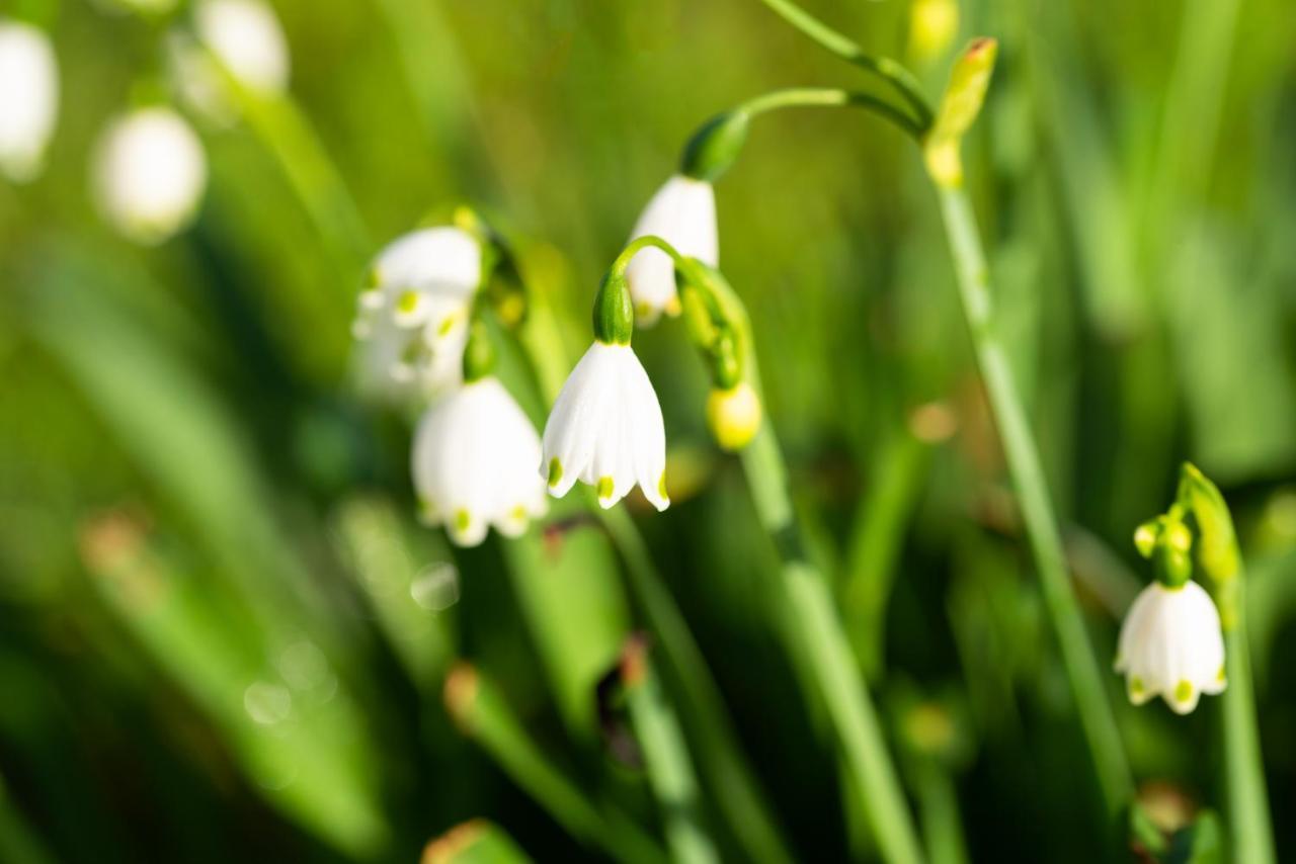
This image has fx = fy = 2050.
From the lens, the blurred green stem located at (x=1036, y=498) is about 0.213 m away.
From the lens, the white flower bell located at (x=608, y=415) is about 0.187 m away.
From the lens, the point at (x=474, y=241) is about 0.209 m away.
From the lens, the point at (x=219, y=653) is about 0.273 m away.
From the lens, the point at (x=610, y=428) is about 0.188 m away.
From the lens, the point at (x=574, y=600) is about 0.255 m away.
